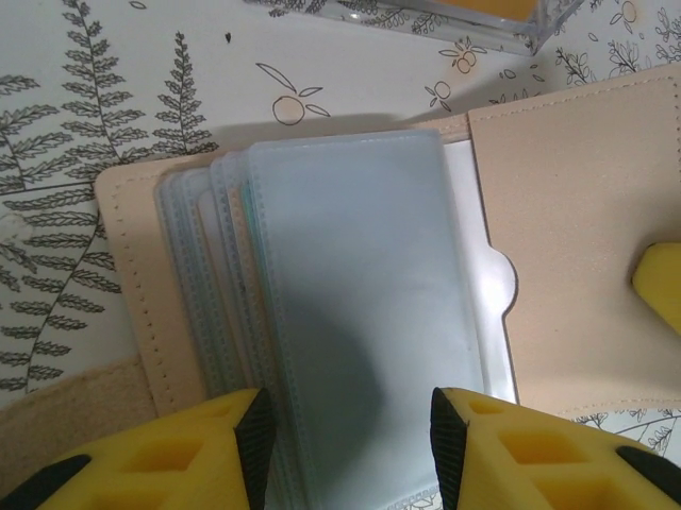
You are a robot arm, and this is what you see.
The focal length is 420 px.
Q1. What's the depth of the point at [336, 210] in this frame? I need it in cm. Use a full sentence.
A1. Judging by eye, the point at [336, 210] is 9.8 cm from the camera.

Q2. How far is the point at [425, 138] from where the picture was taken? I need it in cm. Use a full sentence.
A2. The range from the camera to the point at [425, 138] is 10.9 cm.

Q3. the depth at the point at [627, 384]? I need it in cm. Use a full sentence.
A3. The camera sees the point at [627, 384] at a depth of 13.1 cm.

